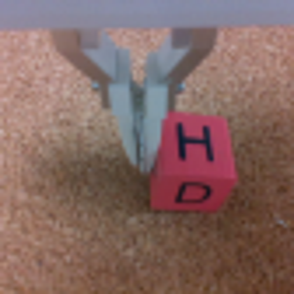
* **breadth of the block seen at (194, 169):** 34 mm
